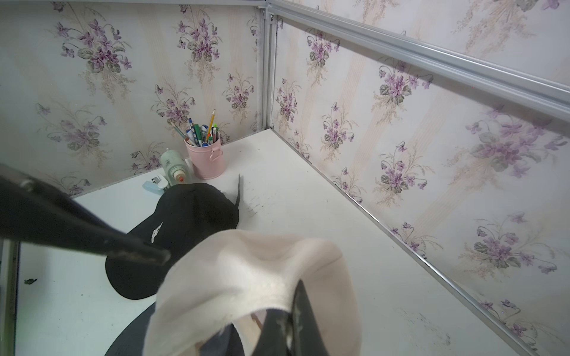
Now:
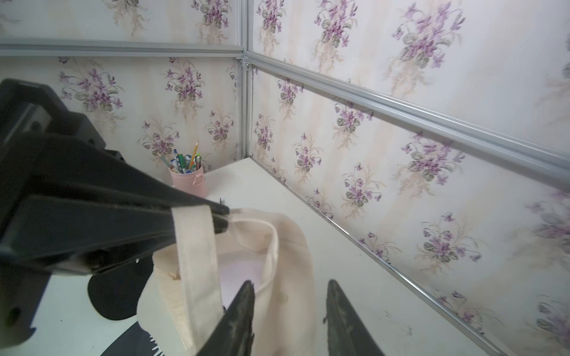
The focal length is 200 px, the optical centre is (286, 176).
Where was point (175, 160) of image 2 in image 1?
[190, 131]
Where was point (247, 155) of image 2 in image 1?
[267, 126]
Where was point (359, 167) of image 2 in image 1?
[402, 148]
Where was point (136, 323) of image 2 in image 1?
[155, 304]
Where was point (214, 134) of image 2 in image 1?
[233, 102]
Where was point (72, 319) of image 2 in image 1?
[92, 293]
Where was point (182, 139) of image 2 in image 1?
[198, 106]
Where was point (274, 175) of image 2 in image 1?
[297, 150]
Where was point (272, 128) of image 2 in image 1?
[298, 96]
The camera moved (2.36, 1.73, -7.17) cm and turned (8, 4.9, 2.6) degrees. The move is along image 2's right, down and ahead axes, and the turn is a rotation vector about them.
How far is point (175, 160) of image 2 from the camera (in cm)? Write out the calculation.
Match in image 1: (190, 131)
Lens distortion: small
With the camera's turn undone = (190, 131) rotated by (-8, -4.9, -2.6) degrees = (169, 163)
Shift in x = 169 - 175 = -6 px, too small to triangulate
Estimated depth ≈ 60.2 cm
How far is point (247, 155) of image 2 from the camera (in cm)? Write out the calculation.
Match in image 1: (267, 126)
Lens distortion: small
With the camera's turn undone = (267, 126) rotated by (-8, -4.9, -2.6) degrees = (249, 156)
Shift in x = 249 - 247 = 2 px, too small to triangulate
Estimated depth ≈ 94.1 cm
